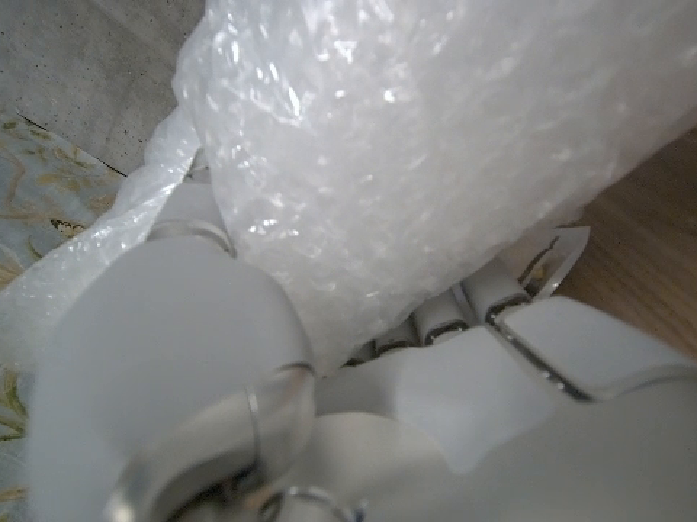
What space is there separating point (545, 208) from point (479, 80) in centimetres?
3.3

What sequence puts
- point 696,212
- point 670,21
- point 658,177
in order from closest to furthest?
point 670,21 < point 696,212 < point 658,177

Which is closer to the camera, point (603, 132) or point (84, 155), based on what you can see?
point (603, 132)

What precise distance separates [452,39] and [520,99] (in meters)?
0.018

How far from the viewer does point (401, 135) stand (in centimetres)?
7.2

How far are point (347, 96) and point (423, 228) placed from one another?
32 millimetres

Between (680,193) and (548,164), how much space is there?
146 mm

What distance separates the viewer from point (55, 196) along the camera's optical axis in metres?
0.579

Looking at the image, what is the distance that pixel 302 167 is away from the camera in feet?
0.253

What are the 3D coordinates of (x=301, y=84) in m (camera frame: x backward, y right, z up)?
(-0.073, -0.011, 0.036)

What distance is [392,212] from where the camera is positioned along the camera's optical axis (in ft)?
0.253

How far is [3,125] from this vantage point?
0.613m

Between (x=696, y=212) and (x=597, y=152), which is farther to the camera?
(x=696, y=212)

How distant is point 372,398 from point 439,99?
0.059m

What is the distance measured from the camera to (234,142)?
0.080 m

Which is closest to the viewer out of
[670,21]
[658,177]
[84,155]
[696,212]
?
[670,21]

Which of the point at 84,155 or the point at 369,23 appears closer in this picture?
the point at 369,23

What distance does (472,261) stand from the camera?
0.084 meters

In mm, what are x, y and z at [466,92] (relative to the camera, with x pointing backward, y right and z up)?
(-69, 25, 33)

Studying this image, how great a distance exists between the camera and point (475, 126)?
0.071 metres

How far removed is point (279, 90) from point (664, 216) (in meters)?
0.192

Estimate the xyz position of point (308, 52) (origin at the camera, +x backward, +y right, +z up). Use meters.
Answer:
(-0.071, -0.009, 0.041)

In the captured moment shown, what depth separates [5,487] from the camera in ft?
1.022
